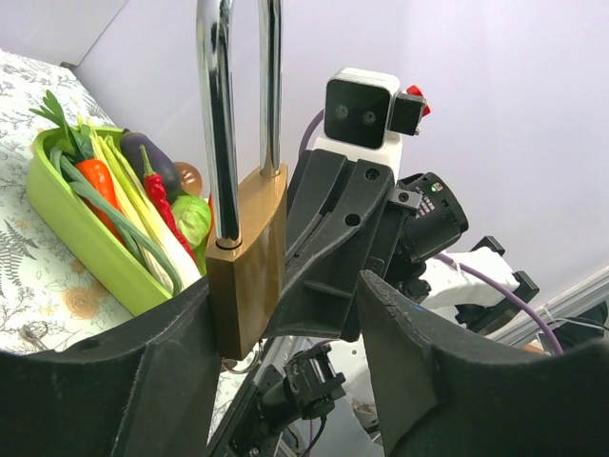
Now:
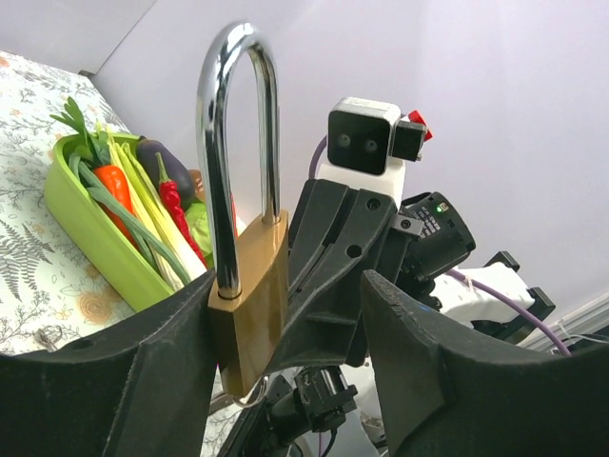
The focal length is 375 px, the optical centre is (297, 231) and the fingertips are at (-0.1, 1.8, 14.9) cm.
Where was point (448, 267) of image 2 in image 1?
[441, 248]
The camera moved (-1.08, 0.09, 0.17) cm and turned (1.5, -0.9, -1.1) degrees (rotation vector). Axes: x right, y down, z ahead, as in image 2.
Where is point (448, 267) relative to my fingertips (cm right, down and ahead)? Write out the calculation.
Same point in image 1: (441, 248)
Lens distortion: small
Without the rotation = (441, 248) rotated by (-1.5, 0.9, 1.1) degrees = (448, 261)
Disparity in y = 261 - 267 = -6 px, too small to triangulate
Depth by eye ≈ 30.1 cm
Right of the camera ≈ 12.3 cm
Down from the camera ≈ 2.8 cm
From the fingertips = (right, down, depth) - fingertips = (12.3, 2.8, 30.1) - (-0.1, 1.8, 14.9) = (12.4, 1.0, 15.2) cm
Between the fingers? no
